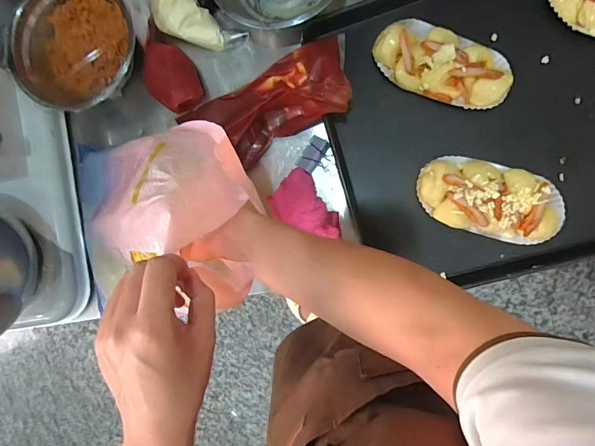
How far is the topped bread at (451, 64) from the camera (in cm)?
49.2
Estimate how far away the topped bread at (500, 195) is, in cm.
47.6
